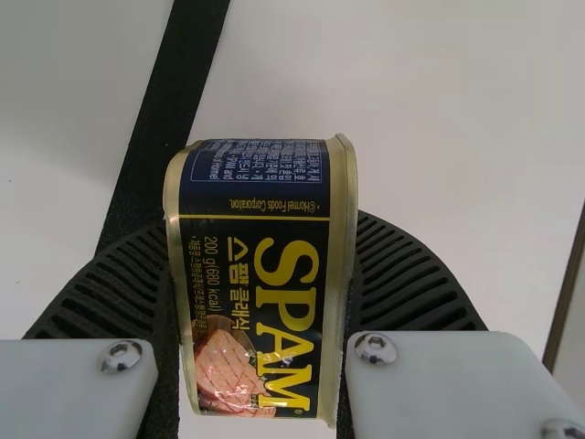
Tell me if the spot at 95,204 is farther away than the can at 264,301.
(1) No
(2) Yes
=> (2) Yes
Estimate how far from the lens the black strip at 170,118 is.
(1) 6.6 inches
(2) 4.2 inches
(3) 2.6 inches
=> (1) 6.6 inches
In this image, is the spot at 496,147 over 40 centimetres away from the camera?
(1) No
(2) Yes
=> (1) No
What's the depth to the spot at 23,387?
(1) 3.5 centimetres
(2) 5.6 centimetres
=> (2) 5.6 centimetres
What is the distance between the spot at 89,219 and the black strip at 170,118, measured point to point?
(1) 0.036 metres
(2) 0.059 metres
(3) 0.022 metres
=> (2) 0.059 metres
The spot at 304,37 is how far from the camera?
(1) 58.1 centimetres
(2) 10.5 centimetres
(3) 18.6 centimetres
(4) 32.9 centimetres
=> (3) 18.6 centimetres
